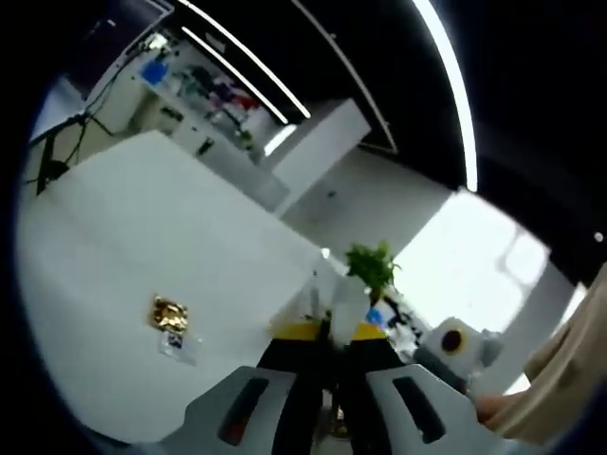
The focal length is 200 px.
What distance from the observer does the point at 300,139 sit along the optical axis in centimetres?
260.4

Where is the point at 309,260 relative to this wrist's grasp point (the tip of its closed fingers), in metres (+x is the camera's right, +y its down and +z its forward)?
(-0.074, 0.104, 1.032)

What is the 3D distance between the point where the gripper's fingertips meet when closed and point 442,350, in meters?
0.138

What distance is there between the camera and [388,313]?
1002 millimetres

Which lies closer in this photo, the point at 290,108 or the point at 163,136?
the point at 163,136

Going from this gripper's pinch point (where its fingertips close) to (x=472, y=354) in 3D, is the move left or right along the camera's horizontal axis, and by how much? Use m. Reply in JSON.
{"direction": "right", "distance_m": 0.141}

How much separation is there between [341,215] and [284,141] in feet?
4.902

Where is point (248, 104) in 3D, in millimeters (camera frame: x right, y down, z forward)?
(-1942, -3328, 4175)

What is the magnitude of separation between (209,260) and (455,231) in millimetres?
2639

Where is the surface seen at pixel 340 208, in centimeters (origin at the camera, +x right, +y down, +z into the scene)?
(29.6, -41.9, 331.1)

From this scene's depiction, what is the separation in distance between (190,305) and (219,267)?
17.2cm

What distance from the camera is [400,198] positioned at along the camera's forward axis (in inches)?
111.05

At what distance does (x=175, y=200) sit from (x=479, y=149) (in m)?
2.966

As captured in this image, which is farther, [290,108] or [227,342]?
[290,108]

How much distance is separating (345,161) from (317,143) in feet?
3.865

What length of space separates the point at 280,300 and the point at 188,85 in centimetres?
540.7

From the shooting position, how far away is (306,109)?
4.041m

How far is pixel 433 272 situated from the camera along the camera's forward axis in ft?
7.052

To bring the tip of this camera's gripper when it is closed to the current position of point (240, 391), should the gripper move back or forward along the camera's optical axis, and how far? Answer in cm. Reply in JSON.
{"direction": "back", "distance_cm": 8.1}

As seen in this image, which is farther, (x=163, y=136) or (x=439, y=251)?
(x=439, y=251)

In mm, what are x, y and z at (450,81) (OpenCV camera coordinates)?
(1125, -1343, 1129)

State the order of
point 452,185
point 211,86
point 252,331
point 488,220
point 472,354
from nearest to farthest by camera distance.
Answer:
point 472,354
point 252,331
point 488,220
point 452,185
point 211,86

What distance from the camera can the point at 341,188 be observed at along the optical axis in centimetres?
348.0

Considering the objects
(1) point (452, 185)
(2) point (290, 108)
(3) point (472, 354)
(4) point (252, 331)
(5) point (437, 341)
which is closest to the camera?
(3) point (472, 354)

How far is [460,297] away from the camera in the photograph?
6.014 feet

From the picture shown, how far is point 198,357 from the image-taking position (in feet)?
0.712

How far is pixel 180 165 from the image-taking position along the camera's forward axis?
0.669 m
